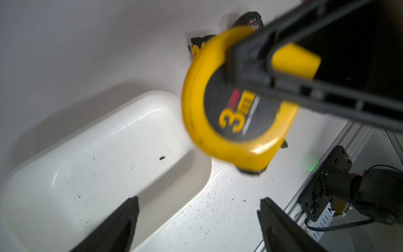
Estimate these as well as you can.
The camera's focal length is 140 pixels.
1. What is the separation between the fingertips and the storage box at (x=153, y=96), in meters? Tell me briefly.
About 0.157 m straight-line.
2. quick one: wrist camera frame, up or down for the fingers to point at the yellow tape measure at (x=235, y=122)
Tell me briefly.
Up, in its own frame.
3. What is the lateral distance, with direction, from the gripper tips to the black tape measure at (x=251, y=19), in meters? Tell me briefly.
Roughly 0.104 m to the right.
